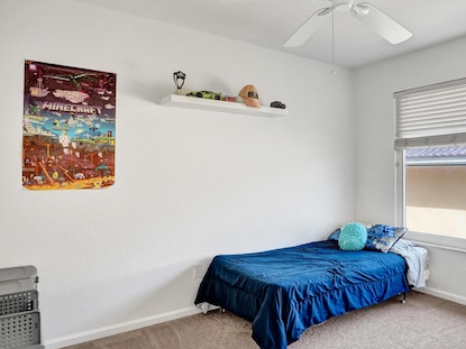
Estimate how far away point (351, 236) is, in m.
3.881
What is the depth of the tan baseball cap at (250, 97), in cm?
344.5
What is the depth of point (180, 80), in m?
3.203
